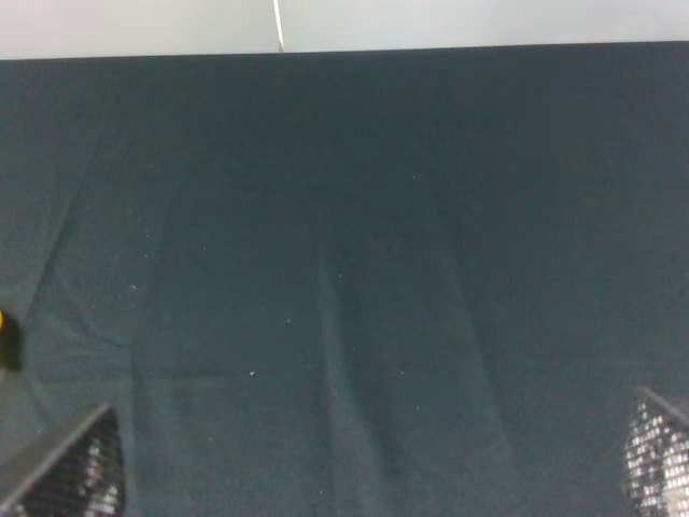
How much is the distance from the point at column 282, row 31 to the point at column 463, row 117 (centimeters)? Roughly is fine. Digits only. 20
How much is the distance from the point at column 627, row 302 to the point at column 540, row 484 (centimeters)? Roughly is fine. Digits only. 15
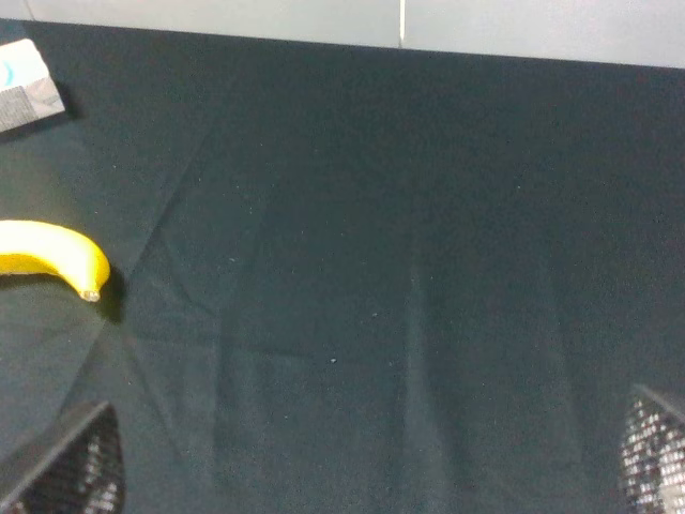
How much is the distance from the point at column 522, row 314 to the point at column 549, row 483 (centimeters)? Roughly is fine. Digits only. 12
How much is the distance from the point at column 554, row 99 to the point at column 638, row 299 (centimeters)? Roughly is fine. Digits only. 23
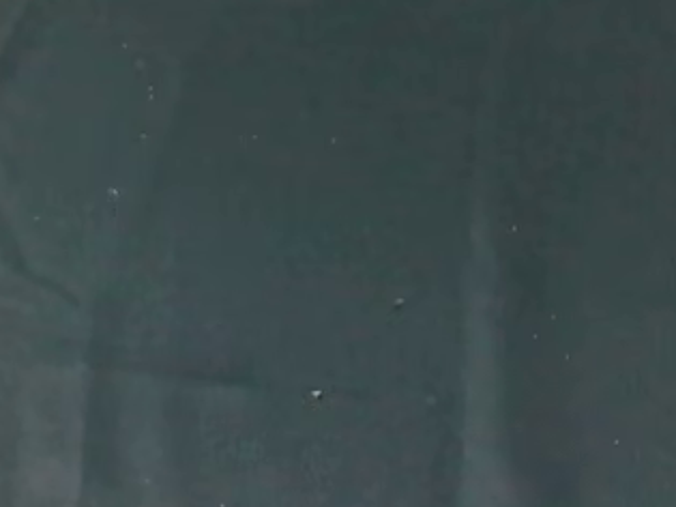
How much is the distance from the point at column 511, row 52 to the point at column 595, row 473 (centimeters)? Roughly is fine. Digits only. 19
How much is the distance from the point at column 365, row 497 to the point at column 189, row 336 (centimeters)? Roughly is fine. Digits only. 8
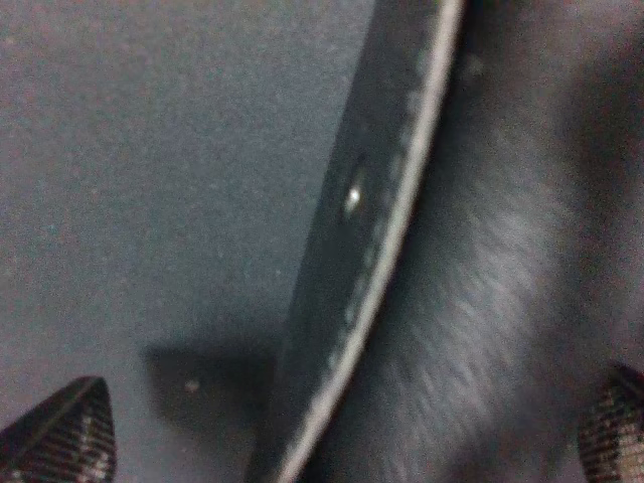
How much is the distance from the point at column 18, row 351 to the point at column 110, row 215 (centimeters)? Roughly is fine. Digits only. 4
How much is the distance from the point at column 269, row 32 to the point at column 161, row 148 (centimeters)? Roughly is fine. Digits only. 3
